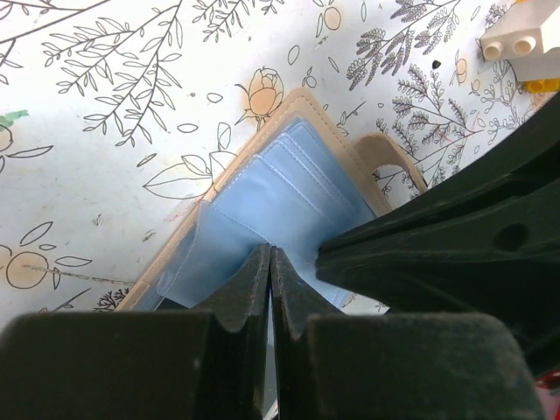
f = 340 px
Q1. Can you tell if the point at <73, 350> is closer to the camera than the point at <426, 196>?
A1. yes

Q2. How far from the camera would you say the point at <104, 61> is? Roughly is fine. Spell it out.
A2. eleven centimetres

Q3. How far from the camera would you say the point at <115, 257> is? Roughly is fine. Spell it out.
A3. twelve centimetres

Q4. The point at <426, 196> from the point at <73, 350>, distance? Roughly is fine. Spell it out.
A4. twelve centimetres

